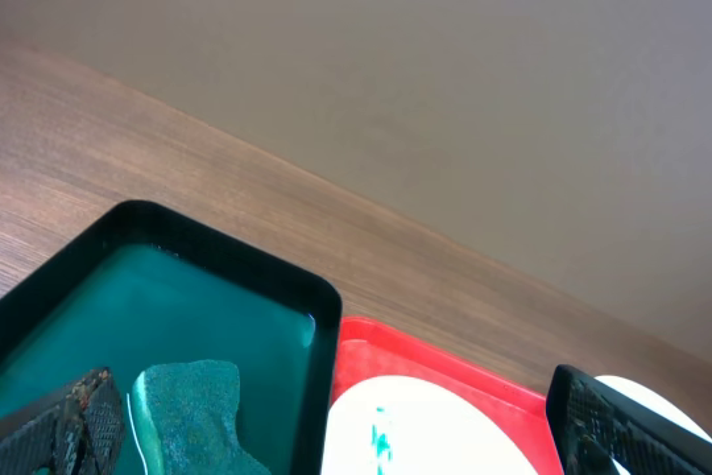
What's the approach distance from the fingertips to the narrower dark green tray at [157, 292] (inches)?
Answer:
Roughly 7.6 inches.
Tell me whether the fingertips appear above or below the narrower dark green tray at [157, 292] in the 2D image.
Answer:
Below.
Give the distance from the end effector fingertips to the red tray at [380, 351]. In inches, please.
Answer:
Roughly 11.4 inches.
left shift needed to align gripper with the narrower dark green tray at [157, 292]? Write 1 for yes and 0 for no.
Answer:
1
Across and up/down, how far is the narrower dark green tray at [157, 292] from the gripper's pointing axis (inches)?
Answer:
5.1 inches to the left / 4.0 inches down.
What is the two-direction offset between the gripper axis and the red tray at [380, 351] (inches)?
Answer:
1.5 inches to the right / 7.1 inches down.
